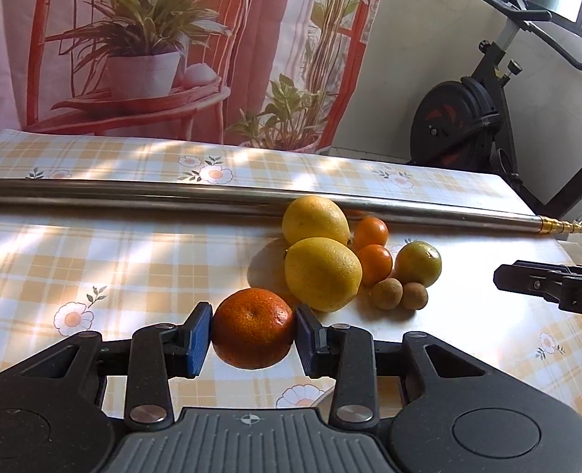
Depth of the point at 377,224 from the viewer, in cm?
34.7 cm.
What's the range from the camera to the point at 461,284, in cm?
36.1 cm.
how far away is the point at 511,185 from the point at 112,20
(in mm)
979 mm.
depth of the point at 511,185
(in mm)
812 mm.
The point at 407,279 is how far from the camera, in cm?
32.1 cm.
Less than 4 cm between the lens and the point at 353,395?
No.
